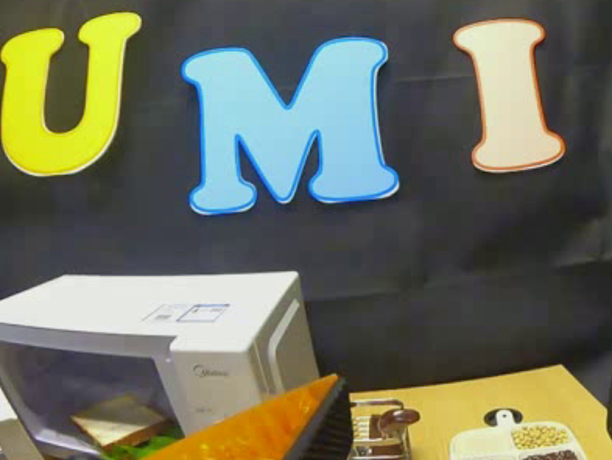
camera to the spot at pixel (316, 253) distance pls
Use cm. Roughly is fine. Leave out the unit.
82
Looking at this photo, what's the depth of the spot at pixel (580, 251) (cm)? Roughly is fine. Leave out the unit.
76
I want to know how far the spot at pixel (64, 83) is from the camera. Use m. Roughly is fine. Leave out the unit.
0.83
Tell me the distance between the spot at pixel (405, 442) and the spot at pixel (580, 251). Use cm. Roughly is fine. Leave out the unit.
49
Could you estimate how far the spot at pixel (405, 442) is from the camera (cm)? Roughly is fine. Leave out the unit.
53
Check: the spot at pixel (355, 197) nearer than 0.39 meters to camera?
No
